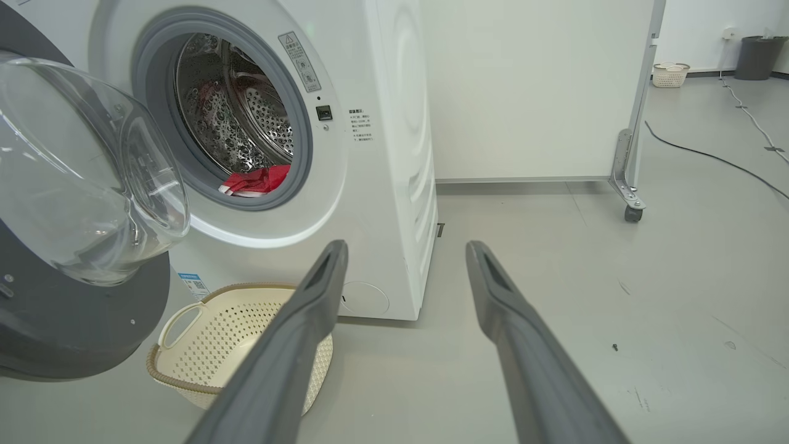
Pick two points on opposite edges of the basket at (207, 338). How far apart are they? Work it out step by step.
True span ≈ 22.2 cm
Opposite edges: (171, 387), (247, 284)
Span in the image = √((247 - 171)² + (387 - 284)²) = 128 px
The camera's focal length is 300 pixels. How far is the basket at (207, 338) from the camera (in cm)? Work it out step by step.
Distance = focal length · true span / span in the image = 300 · 22.2 / 128 = 52.0 cm
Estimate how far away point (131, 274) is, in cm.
36.8
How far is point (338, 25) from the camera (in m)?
0.36
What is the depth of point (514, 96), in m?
0.83
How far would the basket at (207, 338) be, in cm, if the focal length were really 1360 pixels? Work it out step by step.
Distance = focal length · true span / span in the image = 1360 · 22.2 / 128 = 235.9 cm
